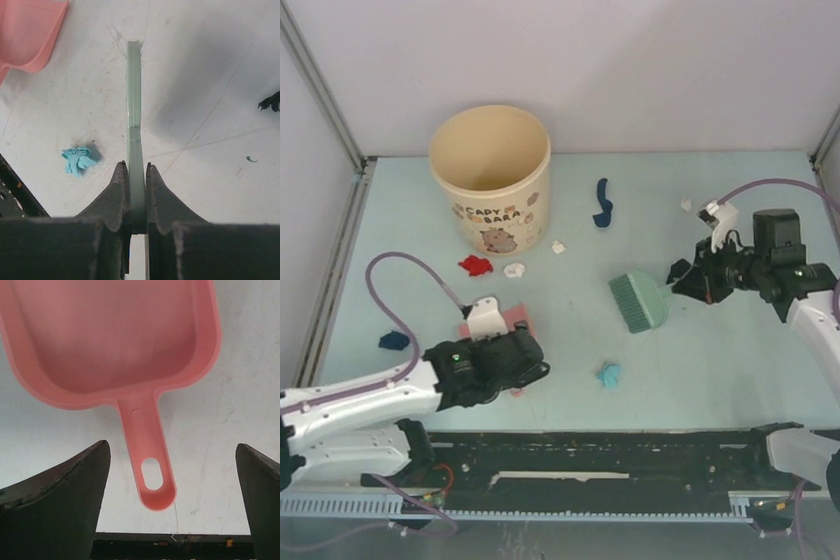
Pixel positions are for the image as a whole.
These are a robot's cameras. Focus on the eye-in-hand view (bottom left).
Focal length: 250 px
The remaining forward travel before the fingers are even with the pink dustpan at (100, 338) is 8.3 cm.
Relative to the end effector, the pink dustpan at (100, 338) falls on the left.
